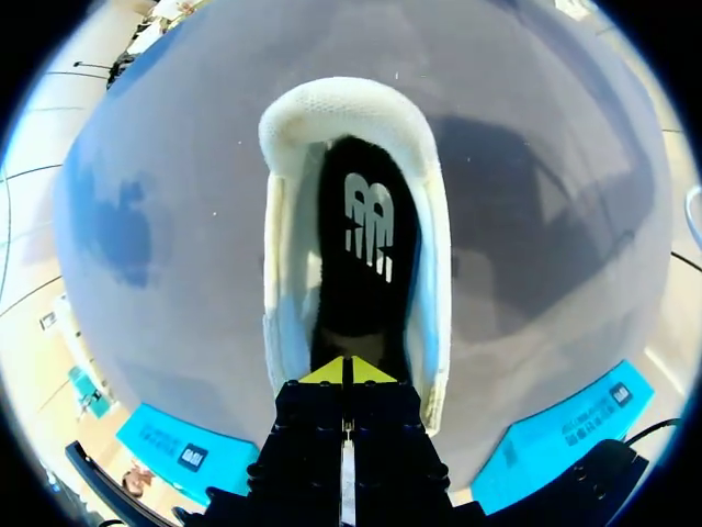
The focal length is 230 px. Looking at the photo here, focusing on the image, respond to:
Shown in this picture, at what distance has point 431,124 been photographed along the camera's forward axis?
13.8 centimetres

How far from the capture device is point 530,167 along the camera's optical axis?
13.5cm

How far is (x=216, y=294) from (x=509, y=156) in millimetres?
285

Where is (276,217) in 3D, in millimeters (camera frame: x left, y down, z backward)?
(29, -20, -87)

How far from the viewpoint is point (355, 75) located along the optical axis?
0.130 meters

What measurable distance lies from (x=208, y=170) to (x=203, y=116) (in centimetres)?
5.6

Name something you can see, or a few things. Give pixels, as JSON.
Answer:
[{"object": "black insole", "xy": [362, 265]}, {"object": "white sneaker", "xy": [289, 273]}]

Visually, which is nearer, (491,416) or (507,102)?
(507,102)

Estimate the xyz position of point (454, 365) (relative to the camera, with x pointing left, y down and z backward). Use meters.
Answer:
(-0.103, 0.093, -0.195)

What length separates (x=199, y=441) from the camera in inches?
10.27

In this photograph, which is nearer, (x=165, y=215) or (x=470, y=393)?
(x=165, y=215)

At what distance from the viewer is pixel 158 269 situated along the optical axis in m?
0.196

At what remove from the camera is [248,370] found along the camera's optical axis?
22.1cm

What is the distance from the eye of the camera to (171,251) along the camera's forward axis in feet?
0.616

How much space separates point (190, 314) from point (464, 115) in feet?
1.045

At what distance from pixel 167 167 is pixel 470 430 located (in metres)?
0.480

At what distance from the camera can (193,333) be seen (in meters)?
0.215

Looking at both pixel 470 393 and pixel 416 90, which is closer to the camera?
pixel 416 90
